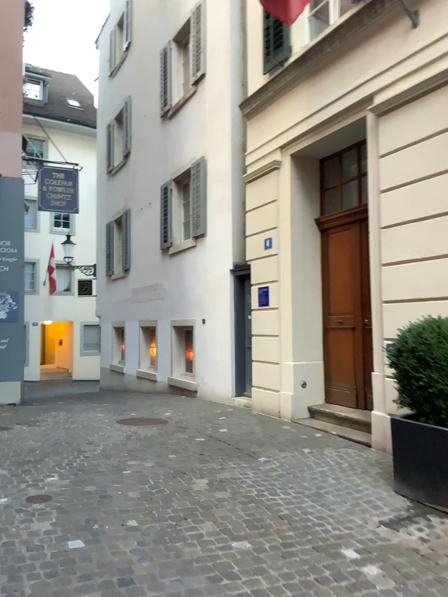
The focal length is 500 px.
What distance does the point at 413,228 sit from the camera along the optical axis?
4.76 meters

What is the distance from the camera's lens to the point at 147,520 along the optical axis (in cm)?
323

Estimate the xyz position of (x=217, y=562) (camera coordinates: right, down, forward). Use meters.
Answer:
(-0.03, 1.48, 2.73)

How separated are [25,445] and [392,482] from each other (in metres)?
3.48

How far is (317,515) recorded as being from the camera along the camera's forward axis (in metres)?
3.47

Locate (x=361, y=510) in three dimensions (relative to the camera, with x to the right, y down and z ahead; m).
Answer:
(1.00, 1.58, 3.59)

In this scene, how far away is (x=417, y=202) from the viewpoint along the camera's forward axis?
470 cm

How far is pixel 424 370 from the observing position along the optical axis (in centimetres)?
371

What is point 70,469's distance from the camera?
165 inches

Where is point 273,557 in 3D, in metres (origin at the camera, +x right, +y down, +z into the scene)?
(0.28, 1.51, 2.83)

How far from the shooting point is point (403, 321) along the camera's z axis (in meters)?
4.82

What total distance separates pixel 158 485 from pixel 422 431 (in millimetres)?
2060

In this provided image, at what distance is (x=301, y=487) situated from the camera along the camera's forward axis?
4.03 metres

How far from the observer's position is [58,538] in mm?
2875
